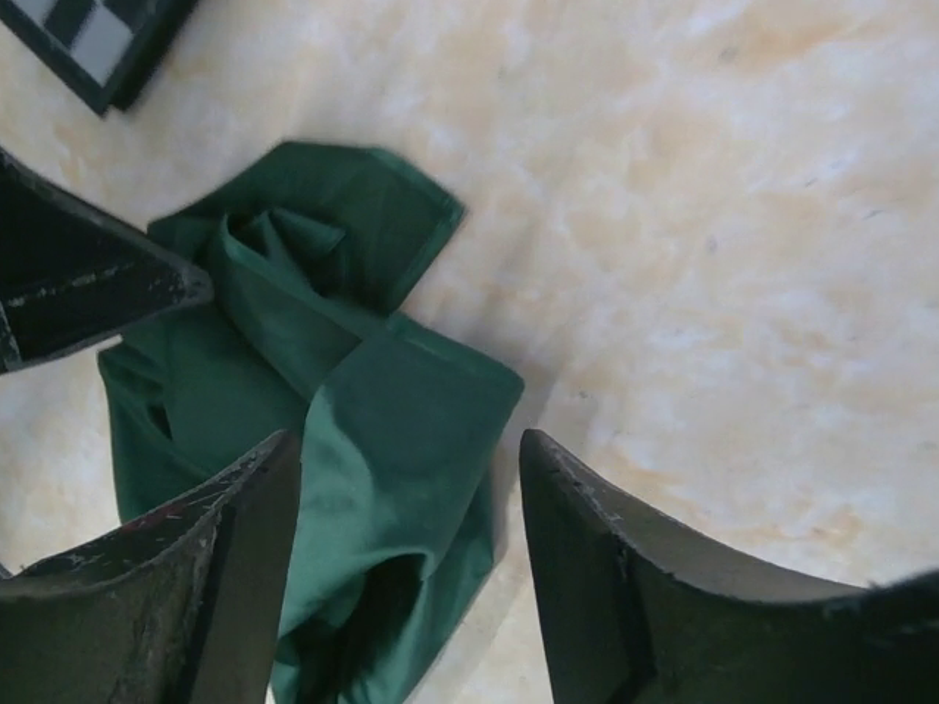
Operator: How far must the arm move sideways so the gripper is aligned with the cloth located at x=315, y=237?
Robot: I'd say 0.051 m left.
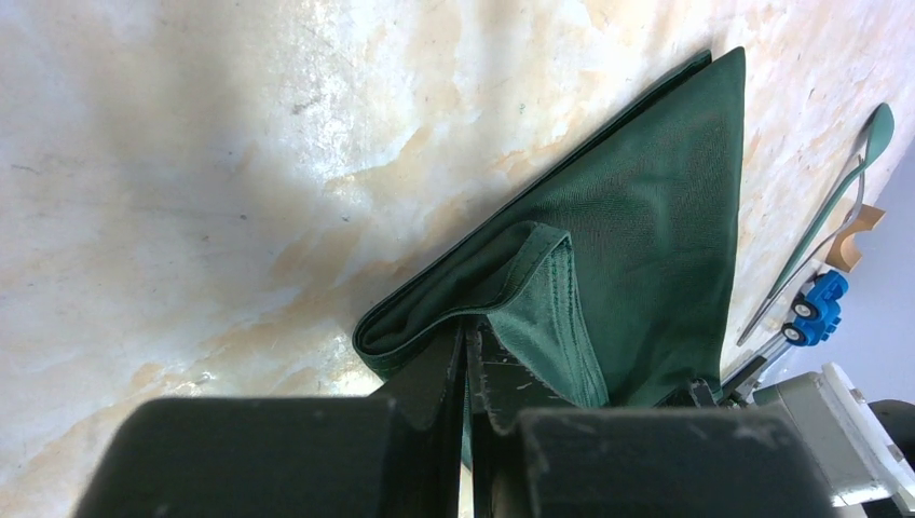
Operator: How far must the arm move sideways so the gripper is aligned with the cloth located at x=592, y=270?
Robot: I'd say 0.052 m right.
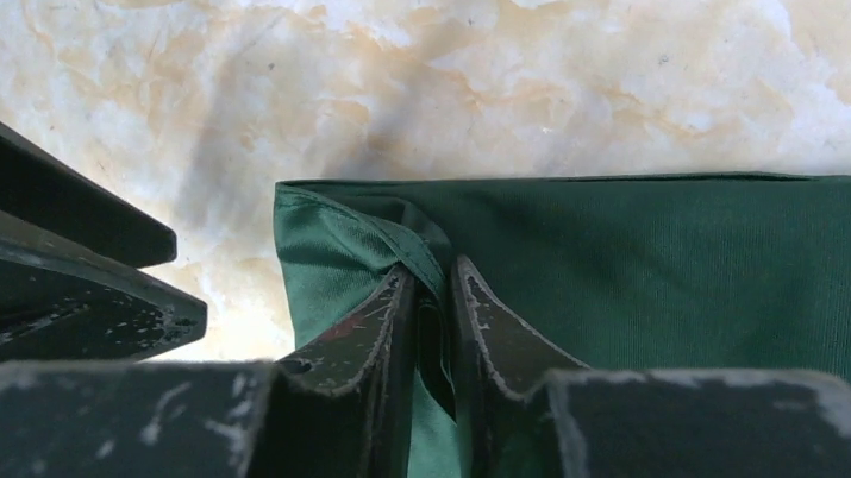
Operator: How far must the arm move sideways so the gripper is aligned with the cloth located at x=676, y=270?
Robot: I'd say 0.068 m right.
